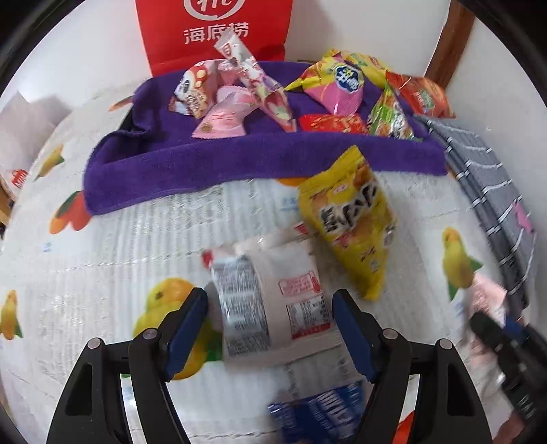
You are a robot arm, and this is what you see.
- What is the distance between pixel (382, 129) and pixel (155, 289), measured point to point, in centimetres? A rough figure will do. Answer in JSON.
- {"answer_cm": 22}
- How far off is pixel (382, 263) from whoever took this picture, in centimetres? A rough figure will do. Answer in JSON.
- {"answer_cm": 12}
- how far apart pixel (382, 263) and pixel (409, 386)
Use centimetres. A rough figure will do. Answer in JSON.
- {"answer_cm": 9}
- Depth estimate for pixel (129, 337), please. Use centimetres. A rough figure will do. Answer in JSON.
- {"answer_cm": 10}
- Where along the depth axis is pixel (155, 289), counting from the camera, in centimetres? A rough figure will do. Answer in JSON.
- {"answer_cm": 12}
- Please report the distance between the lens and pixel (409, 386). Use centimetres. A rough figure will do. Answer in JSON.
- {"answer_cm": 9}
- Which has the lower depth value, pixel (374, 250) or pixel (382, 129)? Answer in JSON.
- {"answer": "pixel (374, 250)"}
